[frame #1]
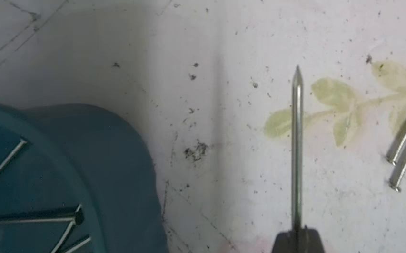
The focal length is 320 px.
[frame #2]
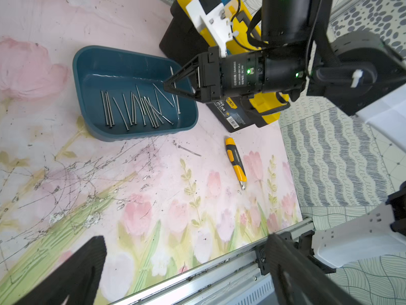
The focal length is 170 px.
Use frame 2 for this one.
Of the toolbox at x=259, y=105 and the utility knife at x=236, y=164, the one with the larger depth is the utility knife.
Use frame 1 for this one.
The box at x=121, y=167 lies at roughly 15.9 cm from the camera.
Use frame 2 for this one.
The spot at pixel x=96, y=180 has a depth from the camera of 29.4 cm.
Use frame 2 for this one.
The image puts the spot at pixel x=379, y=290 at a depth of 65.1 cm.
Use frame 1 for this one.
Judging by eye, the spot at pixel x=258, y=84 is 17.0 cm from the camera.
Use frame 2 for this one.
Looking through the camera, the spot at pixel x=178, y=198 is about 39.7 cm away.
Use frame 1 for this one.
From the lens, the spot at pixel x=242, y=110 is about 17.6 cm away.
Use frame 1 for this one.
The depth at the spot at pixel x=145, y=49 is 18.7 cm.
